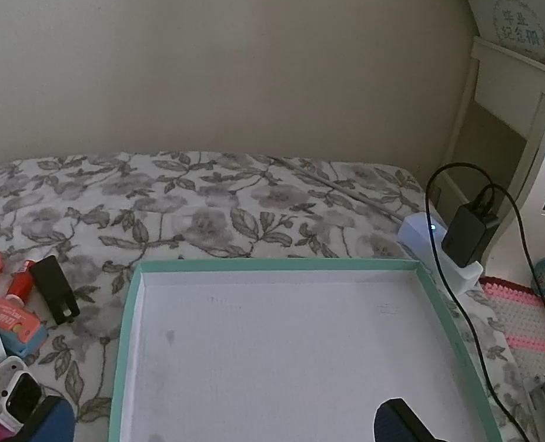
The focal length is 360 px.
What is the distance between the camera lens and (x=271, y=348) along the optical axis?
286 mm

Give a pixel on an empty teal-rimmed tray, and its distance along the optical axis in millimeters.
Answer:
(124, 379), 222 millimeters

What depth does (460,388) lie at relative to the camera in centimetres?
26.9

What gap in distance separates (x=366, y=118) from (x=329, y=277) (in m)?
0.36

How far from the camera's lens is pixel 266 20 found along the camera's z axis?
1.655 ft

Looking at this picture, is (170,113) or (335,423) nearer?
(335,423)

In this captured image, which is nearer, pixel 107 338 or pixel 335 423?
pixel 335 423

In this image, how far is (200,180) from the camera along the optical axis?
0.50 meters

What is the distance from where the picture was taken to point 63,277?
0.28m

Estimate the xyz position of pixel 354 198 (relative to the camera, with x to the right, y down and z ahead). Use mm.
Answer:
(116, -35, 507)

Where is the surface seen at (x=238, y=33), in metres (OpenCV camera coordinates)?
(-0.041, -0.297, 0.512)

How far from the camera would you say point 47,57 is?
47.9 cm

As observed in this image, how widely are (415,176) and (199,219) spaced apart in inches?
17.93

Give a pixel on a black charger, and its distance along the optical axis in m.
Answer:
(465, 232), 0.359 m

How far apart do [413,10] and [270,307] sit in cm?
53.5

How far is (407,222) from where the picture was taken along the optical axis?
430 mm

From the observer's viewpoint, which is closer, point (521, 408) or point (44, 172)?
point (521, 408)

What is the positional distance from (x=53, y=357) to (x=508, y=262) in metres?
0.54

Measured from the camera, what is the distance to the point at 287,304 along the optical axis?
328 mm
